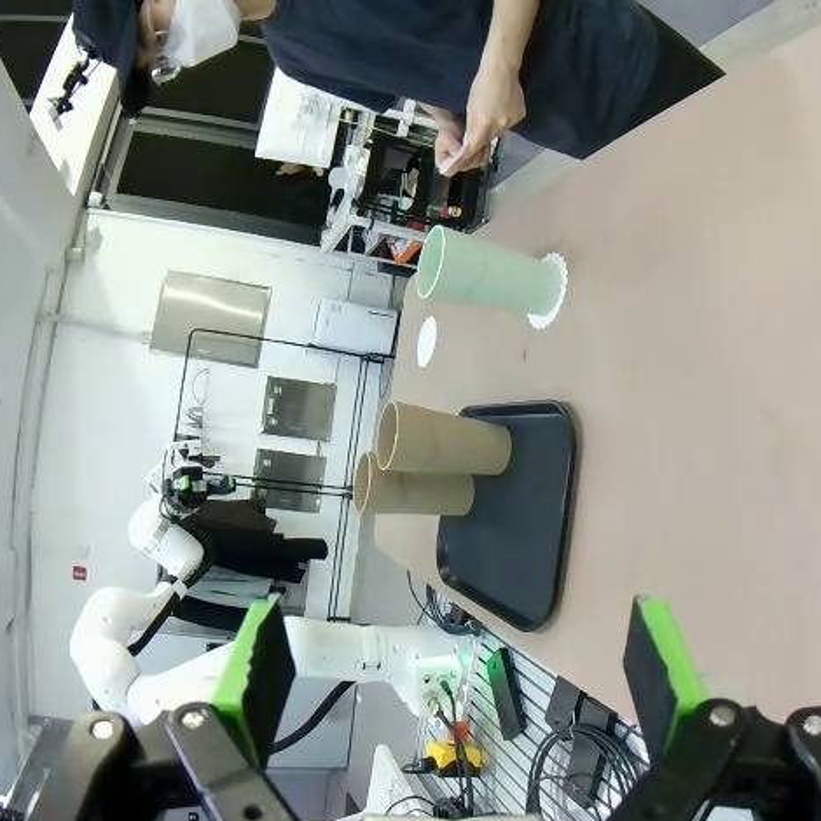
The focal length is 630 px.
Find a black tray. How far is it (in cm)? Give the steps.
Position in the image: (500, 554)
Edges: (494, 614), (517, 404)
Apparent size = √((517 − 494)² + (614 − 404)²) = 211 px
Physical size ≈ 26.7 cm
Depth = focal length × physical size / apparent size = 630 × 26.7 / 211 = 79.7 cm
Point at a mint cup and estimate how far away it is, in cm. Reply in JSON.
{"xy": [462, 269], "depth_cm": 67.7}
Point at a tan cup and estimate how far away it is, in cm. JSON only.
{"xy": [418, 437], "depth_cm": 74.1}
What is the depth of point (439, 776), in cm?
102.9
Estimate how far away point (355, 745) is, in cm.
439.6
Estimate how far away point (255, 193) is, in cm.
450.5
